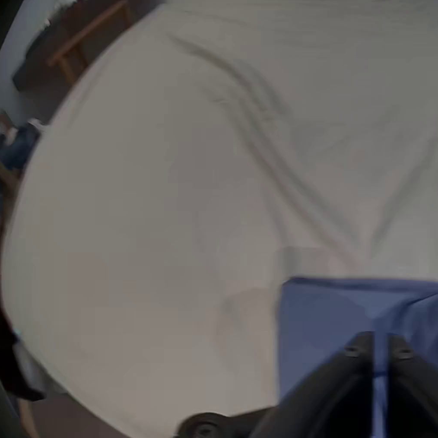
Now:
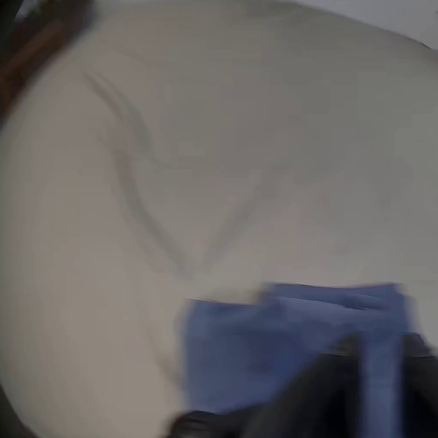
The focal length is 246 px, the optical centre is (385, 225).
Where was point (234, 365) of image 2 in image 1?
[423, 341]
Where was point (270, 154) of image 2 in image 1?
[425, 127]
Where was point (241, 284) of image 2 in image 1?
[422, 257]
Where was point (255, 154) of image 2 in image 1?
[411, 126]
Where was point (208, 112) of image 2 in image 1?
[347, 78]
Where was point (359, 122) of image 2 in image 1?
out of view
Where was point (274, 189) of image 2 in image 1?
out of view
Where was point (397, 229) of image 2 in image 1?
out of view
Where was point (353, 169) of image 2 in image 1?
out of view
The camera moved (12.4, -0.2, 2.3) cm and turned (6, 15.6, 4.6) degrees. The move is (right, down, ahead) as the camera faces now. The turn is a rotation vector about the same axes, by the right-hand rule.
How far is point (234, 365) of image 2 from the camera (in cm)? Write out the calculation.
Same point in image 1: (423, 341)
Lens distortion: too large to triangulate
Depth by eye ≈ 17.1 cm
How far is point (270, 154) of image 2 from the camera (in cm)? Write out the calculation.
Same point in image 1: (425, 127)
Lens distortion: too large to triangulate
Depth by eye ≈ 32.7 cm
